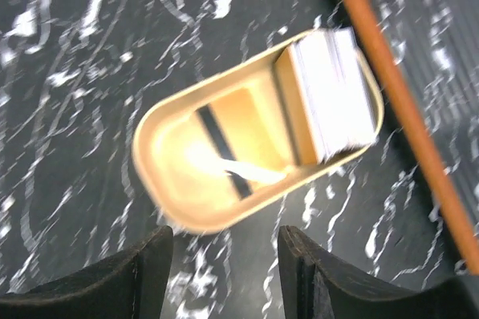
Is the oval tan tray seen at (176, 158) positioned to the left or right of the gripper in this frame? left
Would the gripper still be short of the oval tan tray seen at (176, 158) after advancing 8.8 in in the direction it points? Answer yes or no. no
